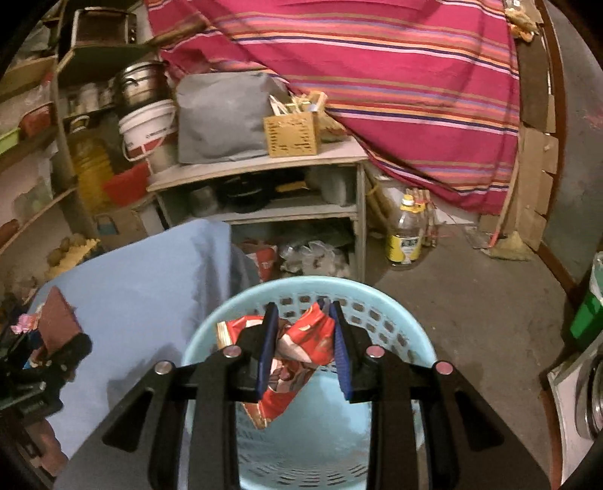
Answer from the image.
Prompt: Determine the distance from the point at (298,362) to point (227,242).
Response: 40.0 centimeters

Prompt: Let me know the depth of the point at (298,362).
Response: 10.2 centimeters

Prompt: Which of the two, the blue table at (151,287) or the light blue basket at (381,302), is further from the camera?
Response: the blue table

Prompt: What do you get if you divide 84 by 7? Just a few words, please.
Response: It's twelve

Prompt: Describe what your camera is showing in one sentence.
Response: My gripper is over a plastic basin with a crumpled packet between its fingers, in a cluttered storage area with shelves, bottles and a cloth hanging at the back.

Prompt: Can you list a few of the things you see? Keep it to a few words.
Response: Basin, bottles, broom, shelves, hanging cloth

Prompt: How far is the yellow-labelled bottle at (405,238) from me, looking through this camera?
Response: 88.4 centimeters

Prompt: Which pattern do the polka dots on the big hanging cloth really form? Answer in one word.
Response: Stripes

